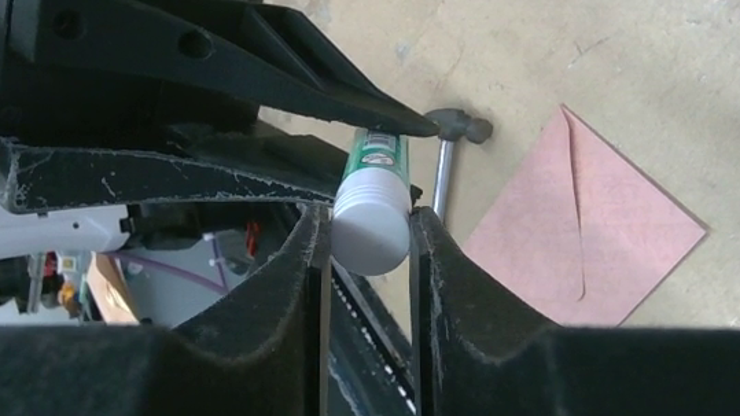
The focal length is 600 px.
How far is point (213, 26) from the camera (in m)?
0.19
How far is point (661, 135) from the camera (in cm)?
32.2
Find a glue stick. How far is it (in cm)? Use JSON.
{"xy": [374, 199], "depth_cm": 14.8}
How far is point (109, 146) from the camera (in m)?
0.18
